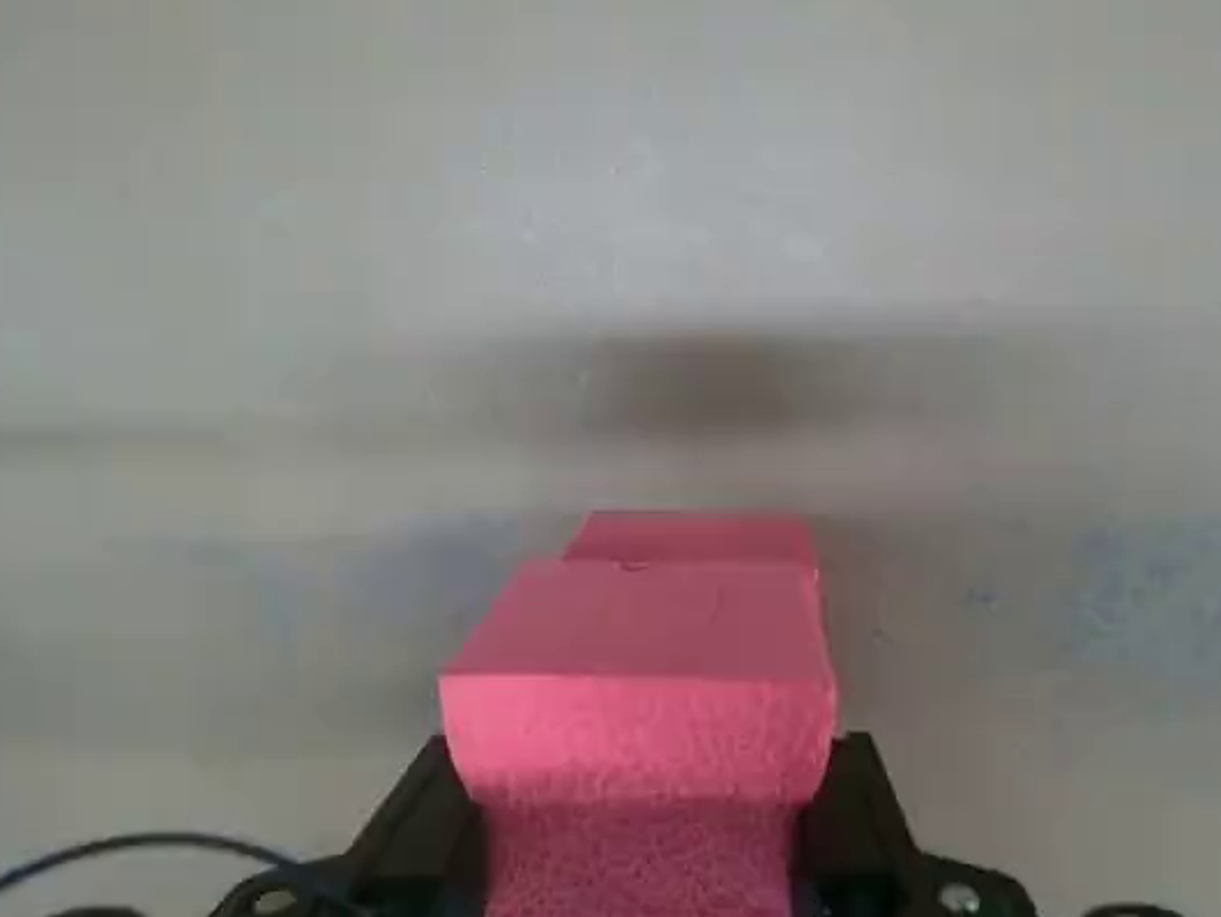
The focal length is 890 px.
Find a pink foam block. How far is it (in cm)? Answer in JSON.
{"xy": [639, 708], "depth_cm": 11.8}
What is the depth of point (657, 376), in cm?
25.5
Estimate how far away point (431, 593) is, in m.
0.269
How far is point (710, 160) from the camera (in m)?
0.243
